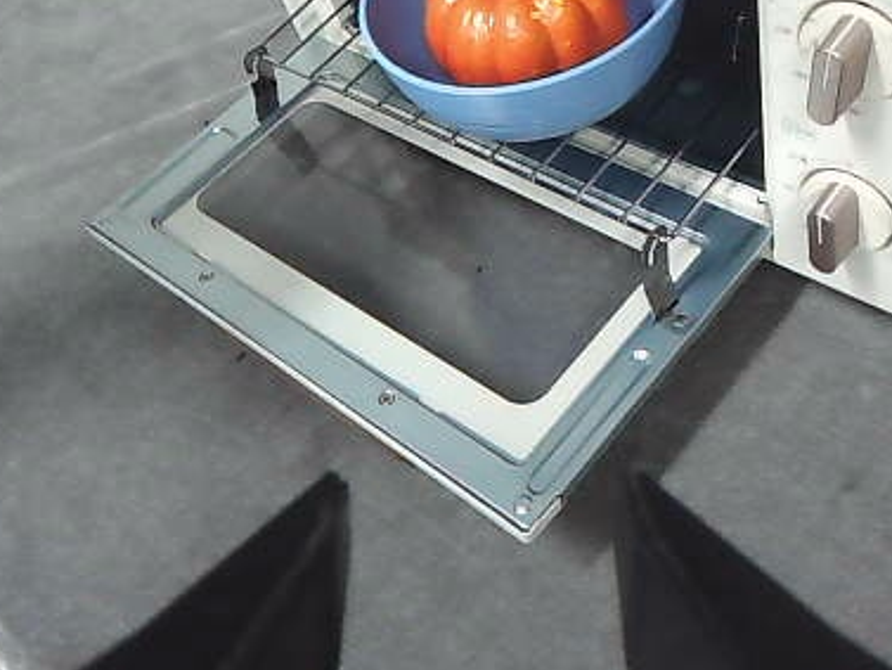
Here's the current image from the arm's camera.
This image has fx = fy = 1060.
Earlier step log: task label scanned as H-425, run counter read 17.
How far must the end effector travel sideways and vertically to aim directly at the pumpkin at (524,1)? Report lengths in millimeters. Return JSON. Positive means left and down.
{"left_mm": -18, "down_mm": -14}
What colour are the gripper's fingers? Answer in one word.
Black
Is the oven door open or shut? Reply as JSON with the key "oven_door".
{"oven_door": "open"}
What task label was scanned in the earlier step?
It was H-425
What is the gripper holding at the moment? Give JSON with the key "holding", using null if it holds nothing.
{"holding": null}
